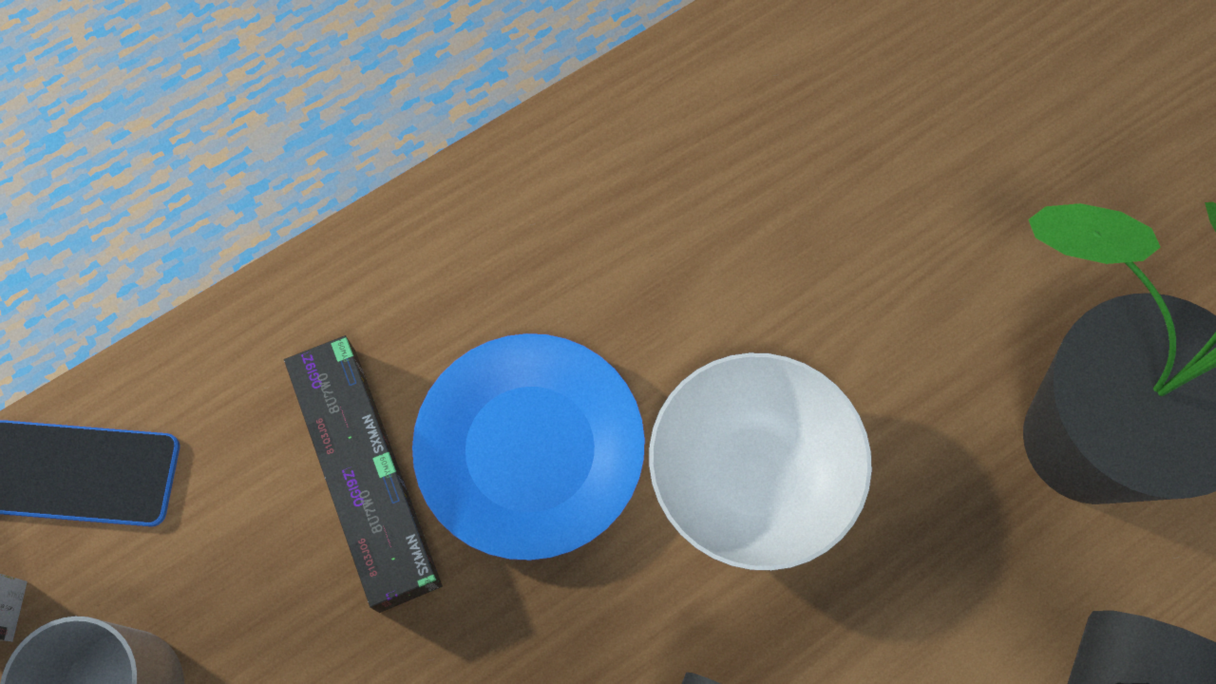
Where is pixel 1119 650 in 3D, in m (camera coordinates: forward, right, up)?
(0.521, 0.224, -0.135)

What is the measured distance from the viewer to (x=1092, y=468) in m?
0.791

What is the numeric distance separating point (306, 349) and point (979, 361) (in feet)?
1.760

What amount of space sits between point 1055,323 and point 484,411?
1.516ft

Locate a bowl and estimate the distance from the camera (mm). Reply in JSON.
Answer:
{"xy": [760, 461], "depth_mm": 913}

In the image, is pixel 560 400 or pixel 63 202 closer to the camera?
pixel 560 400

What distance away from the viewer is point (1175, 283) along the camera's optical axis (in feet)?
3.160

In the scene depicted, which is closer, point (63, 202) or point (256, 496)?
point (256, 496)

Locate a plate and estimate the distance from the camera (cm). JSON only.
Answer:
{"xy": [528, 446], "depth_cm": 91.8}

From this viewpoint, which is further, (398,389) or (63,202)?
(63,202)

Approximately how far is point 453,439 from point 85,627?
0.288m

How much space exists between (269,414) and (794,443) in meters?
0.411

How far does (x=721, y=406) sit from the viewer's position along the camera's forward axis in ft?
3.010

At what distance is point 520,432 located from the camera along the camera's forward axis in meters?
0.922

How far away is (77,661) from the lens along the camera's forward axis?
868mm

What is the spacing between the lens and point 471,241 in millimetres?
978

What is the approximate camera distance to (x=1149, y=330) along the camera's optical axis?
2.668ft

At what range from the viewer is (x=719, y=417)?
0.920m

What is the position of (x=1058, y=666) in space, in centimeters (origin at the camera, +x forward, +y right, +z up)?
(86.7, 32.9, -23.7)
